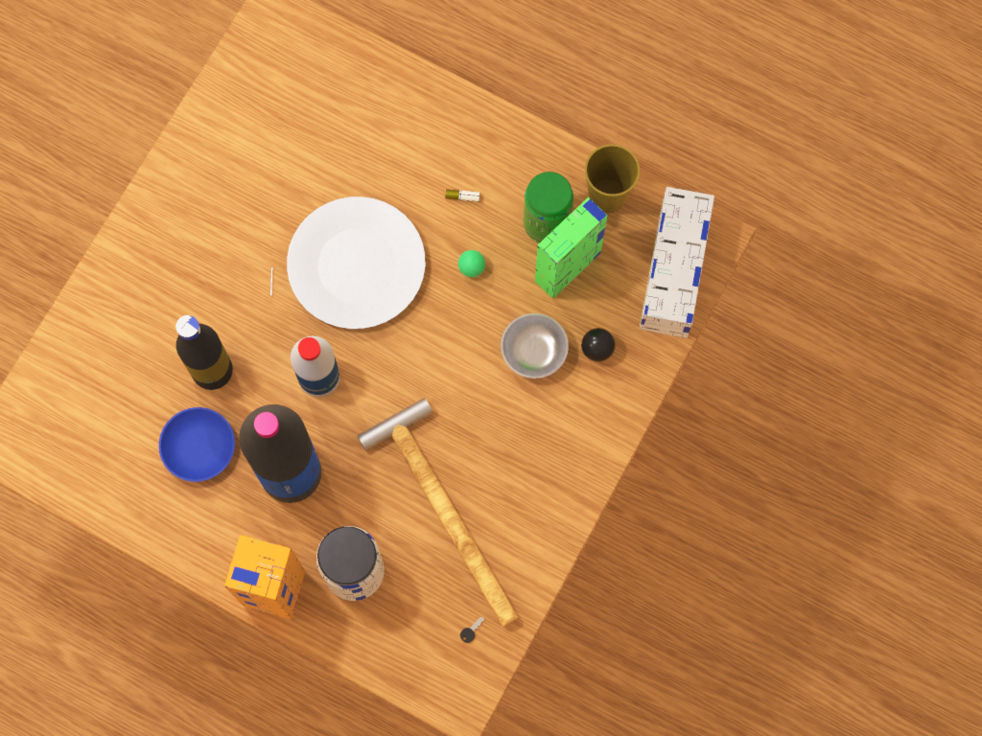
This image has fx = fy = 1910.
the jar near <547, 204> depth (from camera) (m): 2.67
the box near <677, 263> distance to camera (m): 2.71
pixel <705, 634> z-depth (m): 3.33
the bowl near <197, 444> distance from the jar near <547, 204> (m): 0.60
distance from the box near <677, 263> to pixel <655, 265> (m): 0.03
pixel <655, 265> distance to camera (m): 2.71
range to the bowl near <197, 444> (m): 2.71
